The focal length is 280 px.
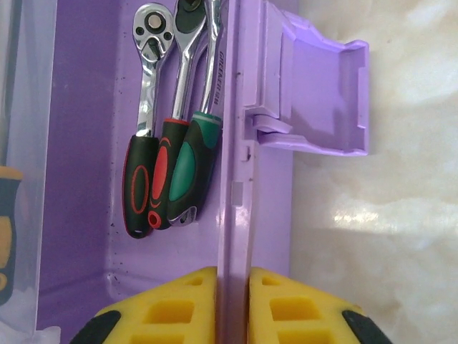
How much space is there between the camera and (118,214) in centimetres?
20.0

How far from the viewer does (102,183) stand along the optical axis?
196 millimetres

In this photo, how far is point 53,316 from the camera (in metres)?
0.161

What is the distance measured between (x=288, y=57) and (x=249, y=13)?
0.071ft

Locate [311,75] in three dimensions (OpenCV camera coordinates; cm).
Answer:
(3.4, -4.1, 11.6)

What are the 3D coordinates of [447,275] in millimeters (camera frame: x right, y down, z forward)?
(88, 41, 112)

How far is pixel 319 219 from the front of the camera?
0.139 meters

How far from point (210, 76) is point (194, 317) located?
127 millimetres

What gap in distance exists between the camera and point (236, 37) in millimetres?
84

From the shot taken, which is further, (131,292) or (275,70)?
(131,292)

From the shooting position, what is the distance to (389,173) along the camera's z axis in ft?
0.408

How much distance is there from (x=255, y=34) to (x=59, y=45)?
0.141 metres

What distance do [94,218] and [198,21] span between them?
0.142 metres

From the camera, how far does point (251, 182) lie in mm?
79

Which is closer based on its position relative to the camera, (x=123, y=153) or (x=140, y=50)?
(x=140, y=50)

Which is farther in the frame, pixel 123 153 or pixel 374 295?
pixel 123 153

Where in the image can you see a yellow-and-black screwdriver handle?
(6, 229)

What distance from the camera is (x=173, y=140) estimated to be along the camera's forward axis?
15.8 centimetres
